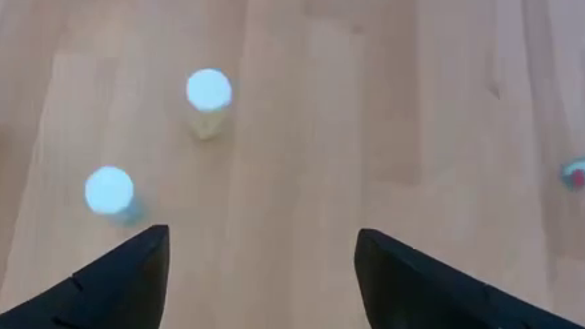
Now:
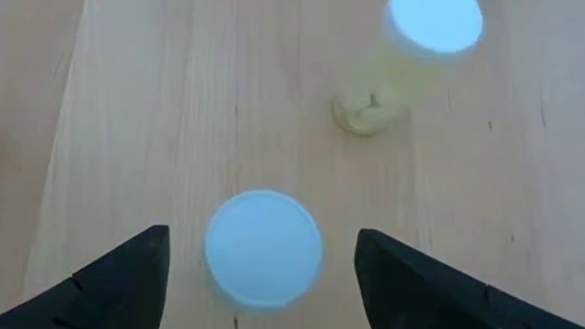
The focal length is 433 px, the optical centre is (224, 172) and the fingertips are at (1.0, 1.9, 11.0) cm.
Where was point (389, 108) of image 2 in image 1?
[209, 128]
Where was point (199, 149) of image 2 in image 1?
[114, 148]
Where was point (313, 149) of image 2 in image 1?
[177, 148]
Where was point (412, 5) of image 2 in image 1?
[195, 86]
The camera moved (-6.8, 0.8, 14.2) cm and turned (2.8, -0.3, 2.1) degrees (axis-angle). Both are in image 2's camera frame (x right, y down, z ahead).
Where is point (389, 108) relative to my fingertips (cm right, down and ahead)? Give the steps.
Same point in image 1: (209, 128)
Lens distortion: small
With the camera's turn undone = (209, 128) rotated by (-2.8, 0.3, -2.1) degrees = (210, 150)
Parallax in x = 210 - 389 = -179 px
Pixels from centre = 210 - 224 = -14 px
Depth = (focal length · move right - pixels from centre · move ahead) / parallax = (433 · (-6.8) - (-14) · 14.2) / (-179) = (-2944.4 - (-198.8)) / (-179) = -2745.6 / (-179) = 15.3 cm
Right of the camera = (x - centre x) · depth / focal length = (389 - 224) · 15.3 / 433 = 5.8 cm
Down from the camera = (y - centre y) · depth / focal length = (108 - 172) · 15.3 / 433 = -2.3 cm
Offset = (right, down, depth) - fingertips = (5.8, -2.3, 15.3) - (1.0, 1.9, 11.0) = (4.8, -4.2, 4.3) cm
Would closing now pinch that exact spot? no
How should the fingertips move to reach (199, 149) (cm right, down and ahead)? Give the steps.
Same point in image 1: (114, 148)
Lens distortion: small
With the camera's turn undone = (114, 148) rotated by (-2.8, 0.3, -2.1) degrees = (116, 173)
Parallax in x = 116 - 199 = -83 px
Pixels from centre = 116 - 224 = -108 px
Depth = (focal length · move right - pixels from centre · move ahead) / parallax = (433 · (-6.8) - (-108) · 14.2) / (-83) = (-2944.4 - (-1533.6)) / (-83) = -1410.8 / (-83) = 17.0 cm
Right of the camera = (x - centre x) · depth / focal length = (199 - 224) · 17.0 / 433 = -1.0 cm
Down from the camera = (y - centre y) · depth / focal length = (149 - 172) · 17.0 / 433 = -0.9 cm
Offset = (right, down, depth) - fingertips = (-1.0, -0.9, 17.0) - (1.0, 1.9, 11.0) = (-2.0, -2.8, 6.0) cm
Would closing now pinch that exact spot? no
